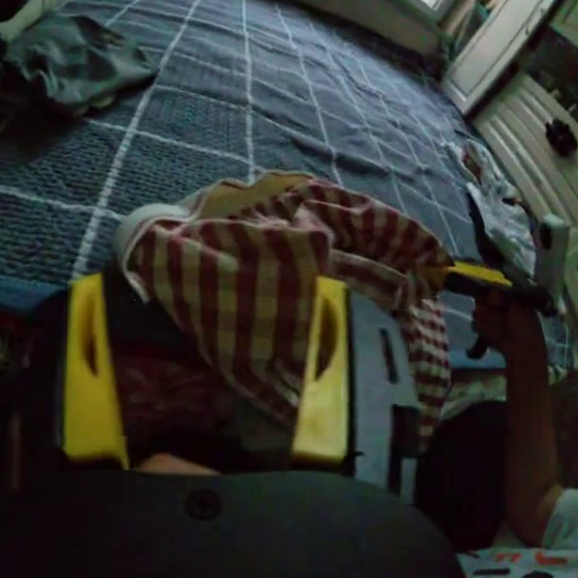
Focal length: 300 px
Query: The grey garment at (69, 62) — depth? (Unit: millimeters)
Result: 323 mm
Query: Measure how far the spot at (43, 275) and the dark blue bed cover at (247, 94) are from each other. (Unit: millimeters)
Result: 606 mm
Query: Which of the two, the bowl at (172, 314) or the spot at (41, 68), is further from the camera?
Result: can't see any bowl
